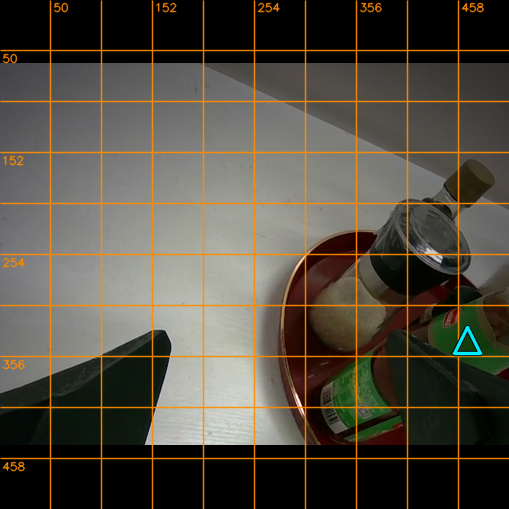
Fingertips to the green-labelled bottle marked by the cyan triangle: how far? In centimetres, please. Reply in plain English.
Measured from the fingertips, the green-labelled bottle marked by the cyan triangle is 10 cm away.
